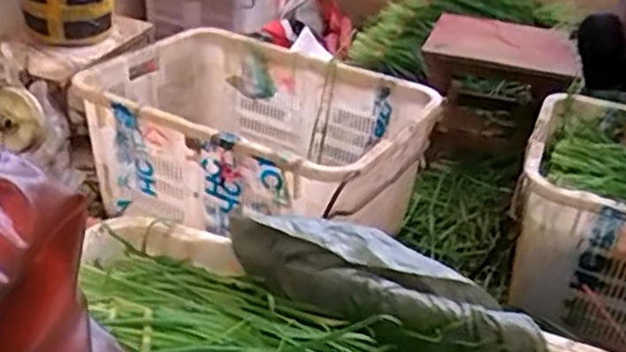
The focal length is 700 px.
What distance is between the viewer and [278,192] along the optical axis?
4.301 ft

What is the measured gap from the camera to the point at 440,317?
2.679 ft

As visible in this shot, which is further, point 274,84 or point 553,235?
point 274,84

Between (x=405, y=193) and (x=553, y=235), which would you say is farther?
(x=405, y=193)

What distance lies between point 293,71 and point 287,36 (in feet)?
3.169

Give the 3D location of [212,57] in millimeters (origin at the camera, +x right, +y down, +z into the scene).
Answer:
(-256, -301, 1798)

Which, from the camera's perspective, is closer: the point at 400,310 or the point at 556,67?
the point at 400,310

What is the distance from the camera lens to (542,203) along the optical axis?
1279 millimetres

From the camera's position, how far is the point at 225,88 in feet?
6.134

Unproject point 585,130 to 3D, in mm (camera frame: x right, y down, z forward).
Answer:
(656, -109, 1690)

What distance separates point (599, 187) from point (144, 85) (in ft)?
3.488

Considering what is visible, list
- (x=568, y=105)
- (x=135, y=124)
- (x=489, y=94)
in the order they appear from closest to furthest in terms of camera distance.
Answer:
(x=135, y=124) < (x=568, y=105) < (x=489, y=94)

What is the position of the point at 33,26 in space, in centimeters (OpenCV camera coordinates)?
(-72.4, -38.5, 182.8)

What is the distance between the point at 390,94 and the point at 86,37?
834 millimetres

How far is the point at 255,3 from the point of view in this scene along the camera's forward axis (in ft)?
8.405

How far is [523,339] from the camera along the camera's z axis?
78.8cm

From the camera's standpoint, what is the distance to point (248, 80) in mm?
1828

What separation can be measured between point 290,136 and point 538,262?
77.6cm

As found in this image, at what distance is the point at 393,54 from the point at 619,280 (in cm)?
170.6

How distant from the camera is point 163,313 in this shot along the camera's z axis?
776mm

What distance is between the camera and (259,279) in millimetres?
890

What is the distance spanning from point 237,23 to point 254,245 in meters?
1.891

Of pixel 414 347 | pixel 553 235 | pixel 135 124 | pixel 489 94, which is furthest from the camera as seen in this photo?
pixel 489 94
